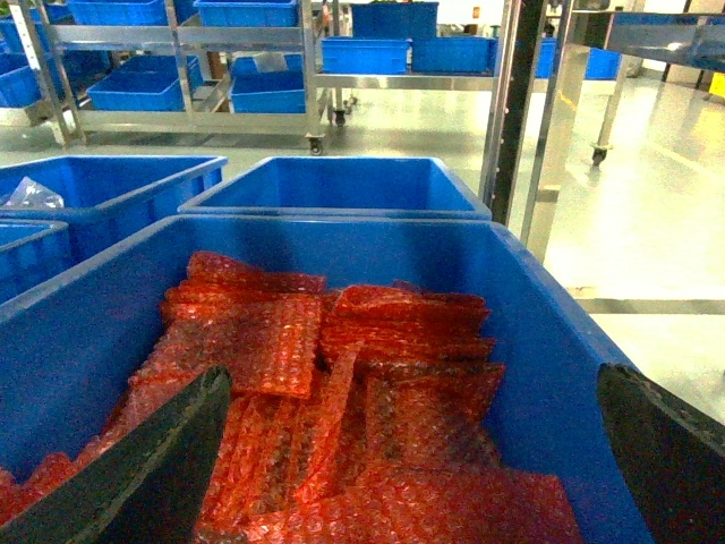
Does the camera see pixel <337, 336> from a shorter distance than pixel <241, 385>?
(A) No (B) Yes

(A) No

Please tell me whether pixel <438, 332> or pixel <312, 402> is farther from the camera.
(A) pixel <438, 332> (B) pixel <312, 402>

(A) pixel <438, 332>

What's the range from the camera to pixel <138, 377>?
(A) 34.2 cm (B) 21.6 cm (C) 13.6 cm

(A) 34.2 cm

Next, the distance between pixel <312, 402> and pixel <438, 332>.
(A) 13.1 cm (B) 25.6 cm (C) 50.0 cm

(A) 13.1 cm

